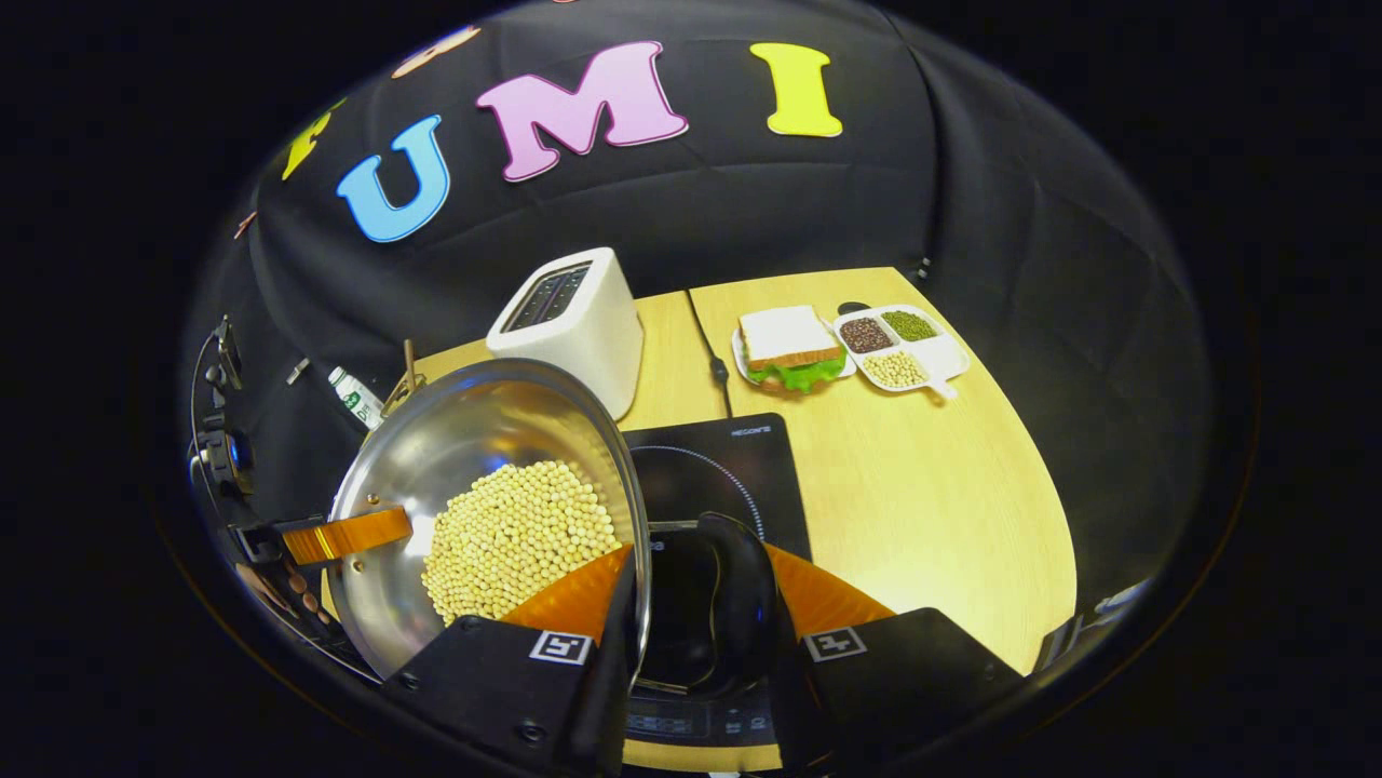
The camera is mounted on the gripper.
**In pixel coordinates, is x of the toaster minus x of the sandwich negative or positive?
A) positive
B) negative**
B

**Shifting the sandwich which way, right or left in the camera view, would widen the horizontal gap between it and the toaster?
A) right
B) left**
A

